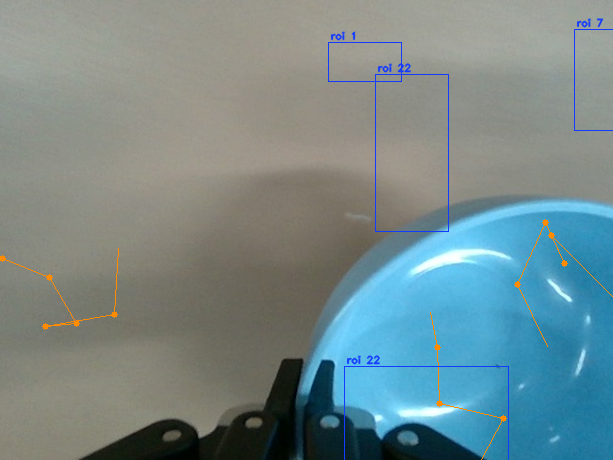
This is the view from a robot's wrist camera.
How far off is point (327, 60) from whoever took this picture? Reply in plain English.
Maybe 20.3 cm.

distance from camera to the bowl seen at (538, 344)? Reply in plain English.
Somewhere near 17.9 cm.

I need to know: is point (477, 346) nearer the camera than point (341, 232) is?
Yes.

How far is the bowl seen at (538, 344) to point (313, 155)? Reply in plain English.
12.3 cm

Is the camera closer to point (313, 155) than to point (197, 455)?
No.

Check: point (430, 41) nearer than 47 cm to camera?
Yes.

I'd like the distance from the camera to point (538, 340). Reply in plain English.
Estimated at 17.9 cm.

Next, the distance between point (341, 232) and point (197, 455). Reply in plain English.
About 13.3 cm.

